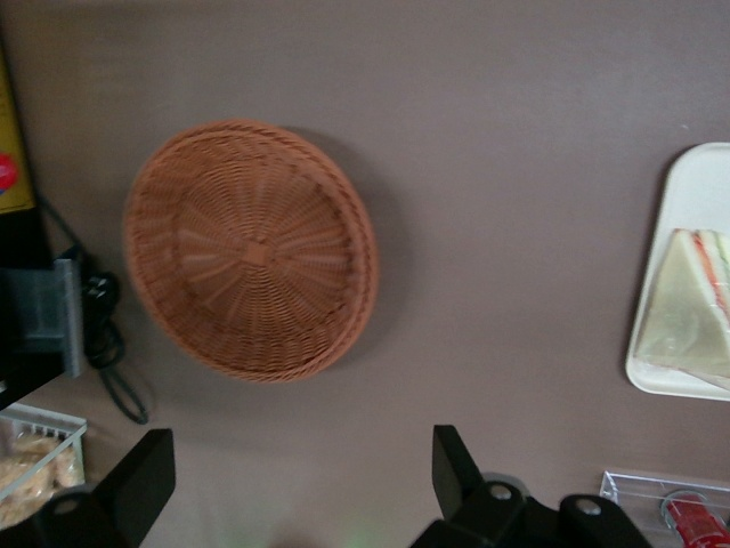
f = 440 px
What distance is the spot at pixel column 389, row 348 from the camera at?

54.2 centimeters or so.

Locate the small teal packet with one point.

This photo doesn't show any small teal packet.

Locate the reddish-brown basket with one point.

column 250, row 250

